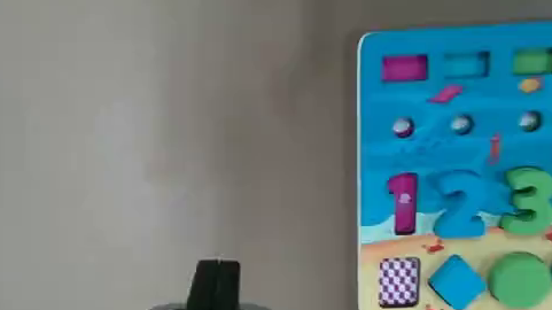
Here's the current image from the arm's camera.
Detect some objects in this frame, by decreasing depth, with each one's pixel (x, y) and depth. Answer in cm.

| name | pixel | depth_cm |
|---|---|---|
| green circle piece | [518, 280] | 26.0 |
| pink number one | [404, 186] | 25.4 |
| blue number two | [464, 192] | 25.0 |
| pink block | [410, 67] | 24.1 |

